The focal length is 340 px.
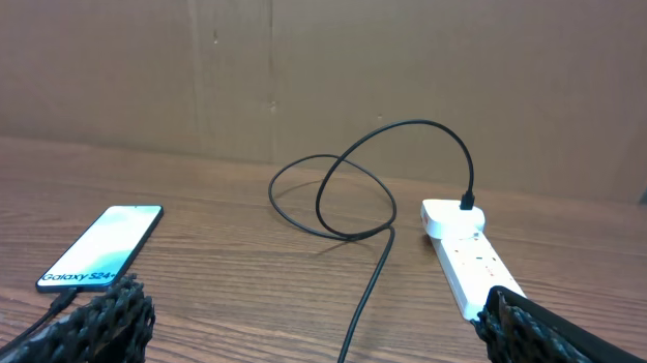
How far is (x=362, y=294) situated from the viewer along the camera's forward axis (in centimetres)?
35.1

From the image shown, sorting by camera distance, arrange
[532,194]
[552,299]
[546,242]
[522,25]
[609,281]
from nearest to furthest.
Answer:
[552,299] < [609,281] < [546,242] < [522,25] < [532,194]

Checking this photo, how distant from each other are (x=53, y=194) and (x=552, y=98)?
2.583 ft

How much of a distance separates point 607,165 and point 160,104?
31.56 inches

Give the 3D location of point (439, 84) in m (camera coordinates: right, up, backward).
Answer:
(0.189, 0.159, -0.546)

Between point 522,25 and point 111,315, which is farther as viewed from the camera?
point 522,25

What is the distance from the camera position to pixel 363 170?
620 mm

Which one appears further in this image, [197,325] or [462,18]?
[462,18]

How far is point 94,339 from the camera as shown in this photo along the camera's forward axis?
7.0 centimetres

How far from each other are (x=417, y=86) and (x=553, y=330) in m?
0.53

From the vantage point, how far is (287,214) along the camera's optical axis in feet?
1.59

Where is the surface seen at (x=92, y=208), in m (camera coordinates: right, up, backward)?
(-0.329, -0.038, -0.473)

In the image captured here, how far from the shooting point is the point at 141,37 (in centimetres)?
58.8

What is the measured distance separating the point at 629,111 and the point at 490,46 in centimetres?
24.4

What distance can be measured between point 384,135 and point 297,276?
0.32 meters

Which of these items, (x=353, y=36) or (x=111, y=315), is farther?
(x=353, y=36)

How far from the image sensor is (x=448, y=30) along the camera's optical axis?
51.1 cm

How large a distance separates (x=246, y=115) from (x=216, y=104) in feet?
0.20

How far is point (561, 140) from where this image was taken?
55.5 cm

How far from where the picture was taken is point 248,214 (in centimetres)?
48.0

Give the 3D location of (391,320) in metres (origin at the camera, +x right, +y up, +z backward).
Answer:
(0.066, -0.134, -0.324)

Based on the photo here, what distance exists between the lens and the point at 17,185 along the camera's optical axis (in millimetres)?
521

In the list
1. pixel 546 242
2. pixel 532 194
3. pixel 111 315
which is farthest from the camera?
pixel 532 194
